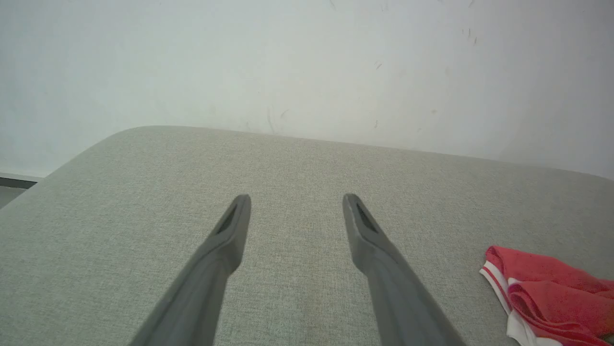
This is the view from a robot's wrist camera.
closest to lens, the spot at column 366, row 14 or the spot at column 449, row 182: spot at column 449, row 182
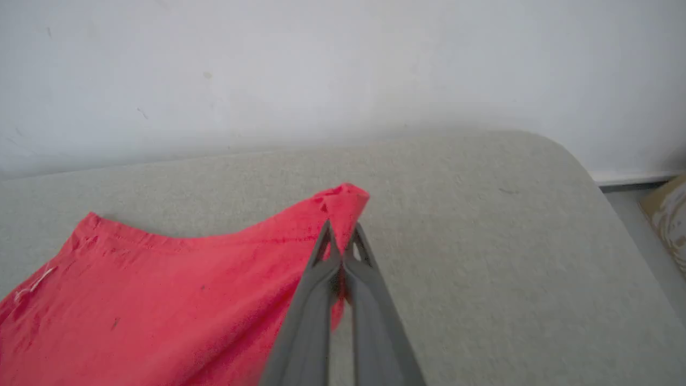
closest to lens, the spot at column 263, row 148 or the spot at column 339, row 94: spot at column 339, row 94
